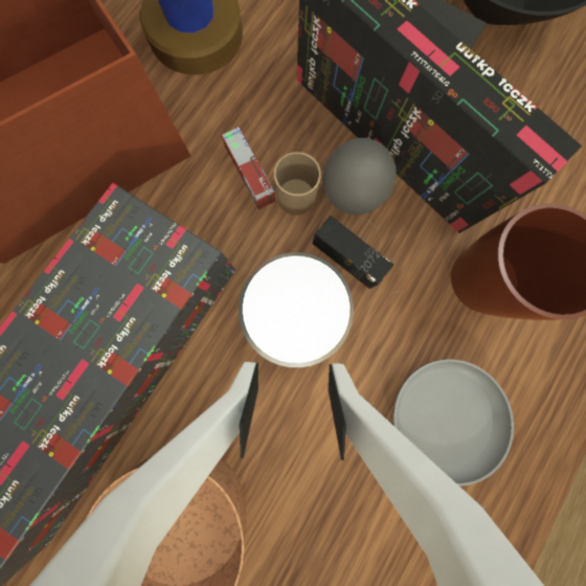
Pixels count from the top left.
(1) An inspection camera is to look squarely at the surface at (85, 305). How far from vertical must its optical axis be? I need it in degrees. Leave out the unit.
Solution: 0
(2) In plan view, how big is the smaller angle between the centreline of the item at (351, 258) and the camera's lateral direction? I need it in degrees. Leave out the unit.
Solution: 39
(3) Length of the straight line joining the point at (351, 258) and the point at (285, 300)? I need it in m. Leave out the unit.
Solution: 0.06
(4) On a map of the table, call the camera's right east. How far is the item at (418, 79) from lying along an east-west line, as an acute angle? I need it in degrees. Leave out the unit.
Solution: 46
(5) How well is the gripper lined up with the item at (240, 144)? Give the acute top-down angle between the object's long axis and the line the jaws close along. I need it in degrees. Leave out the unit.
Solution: 61
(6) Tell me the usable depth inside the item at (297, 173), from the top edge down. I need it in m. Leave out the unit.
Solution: 0.04
